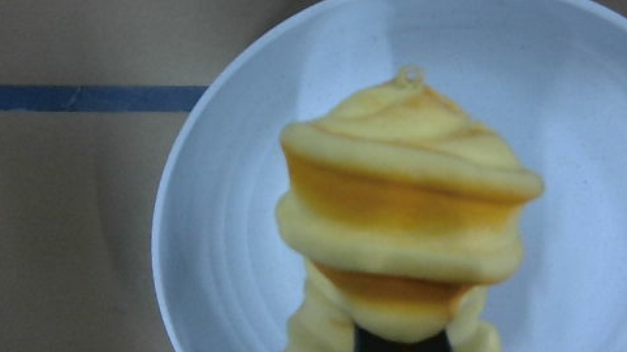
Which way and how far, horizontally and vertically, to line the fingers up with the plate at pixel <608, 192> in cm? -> 8.0 cm to the right / 2.3 cm up
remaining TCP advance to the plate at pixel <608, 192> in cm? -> roughly 5.9 cm
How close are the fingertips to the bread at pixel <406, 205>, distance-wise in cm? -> roughly 5.4 cm
